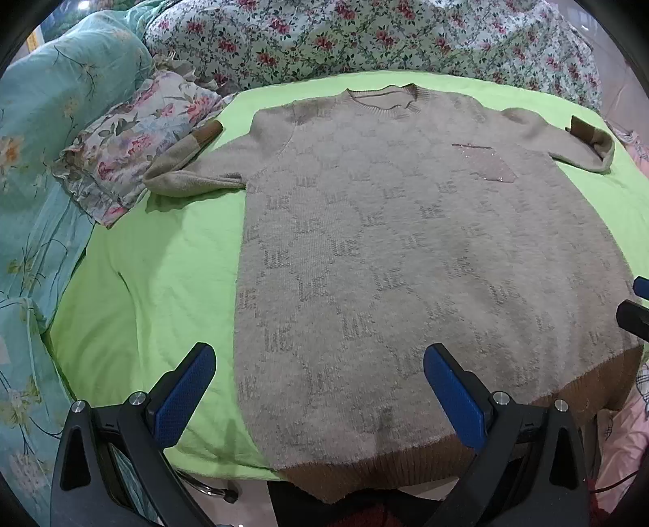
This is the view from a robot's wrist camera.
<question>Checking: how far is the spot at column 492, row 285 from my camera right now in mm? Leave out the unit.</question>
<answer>176</answer>
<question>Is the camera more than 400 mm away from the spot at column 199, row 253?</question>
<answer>no</answer>
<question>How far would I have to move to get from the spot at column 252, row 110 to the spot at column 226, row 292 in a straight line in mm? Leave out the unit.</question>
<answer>411</answer>
